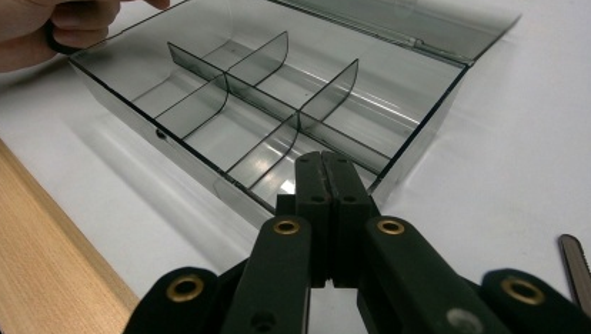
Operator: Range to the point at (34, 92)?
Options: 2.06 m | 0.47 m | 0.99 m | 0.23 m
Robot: 0.23 m
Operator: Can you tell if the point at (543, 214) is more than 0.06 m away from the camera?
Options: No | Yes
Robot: Yes
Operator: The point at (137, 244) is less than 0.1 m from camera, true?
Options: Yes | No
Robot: No
